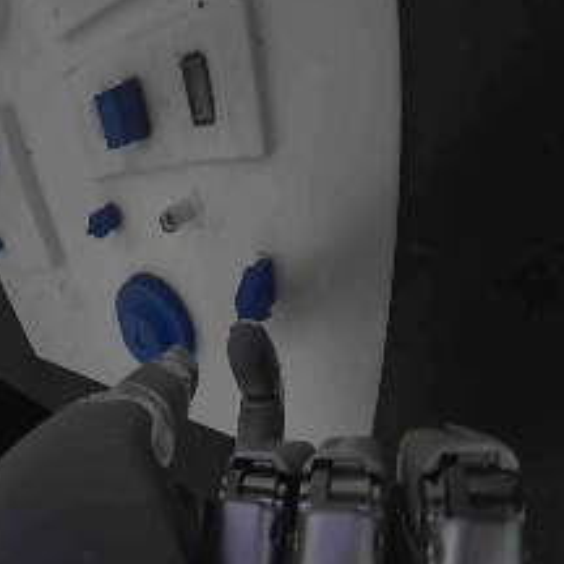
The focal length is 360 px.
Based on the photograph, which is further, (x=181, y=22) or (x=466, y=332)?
(x=466, y=332)

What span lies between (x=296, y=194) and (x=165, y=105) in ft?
0.215

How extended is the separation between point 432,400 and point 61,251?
265 mm

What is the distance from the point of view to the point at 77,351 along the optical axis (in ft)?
0.988

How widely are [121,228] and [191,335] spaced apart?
7.0 cm

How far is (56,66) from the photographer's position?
16.9cm

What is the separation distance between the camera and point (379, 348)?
6.69 inches

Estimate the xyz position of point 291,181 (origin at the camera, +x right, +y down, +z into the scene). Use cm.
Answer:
(0.5, -3.5, 15.5)

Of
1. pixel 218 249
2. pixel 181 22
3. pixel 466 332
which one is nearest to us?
pixel 181 22

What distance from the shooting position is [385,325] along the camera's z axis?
6.45 inches

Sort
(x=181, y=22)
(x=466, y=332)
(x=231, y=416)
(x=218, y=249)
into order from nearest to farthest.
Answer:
(x=181, y=22)
(x=466, y=332)
(x=218, y=249)
(x=231, y=416)

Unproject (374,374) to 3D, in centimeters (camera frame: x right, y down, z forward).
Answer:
(4.8, 3.5, 17.7)

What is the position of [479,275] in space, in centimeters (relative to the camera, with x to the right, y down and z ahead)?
(8.3, -0.6, 14.2)

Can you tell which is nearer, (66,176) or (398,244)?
(398,244)

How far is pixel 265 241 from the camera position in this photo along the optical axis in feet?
0.565

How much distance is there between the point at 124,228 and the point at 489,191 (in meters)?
0.192

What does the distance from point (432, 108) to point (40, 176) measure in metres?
0.238

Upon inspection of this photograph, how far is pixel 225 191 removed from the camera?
16.9 cm

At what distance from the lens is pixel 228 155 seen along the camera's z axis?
15.2cm

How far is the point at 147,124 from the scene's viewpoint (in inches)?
6.21

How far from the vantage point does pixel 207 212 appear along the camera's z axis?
17.9 centimetres

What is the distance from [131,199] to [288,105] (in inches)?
4.10
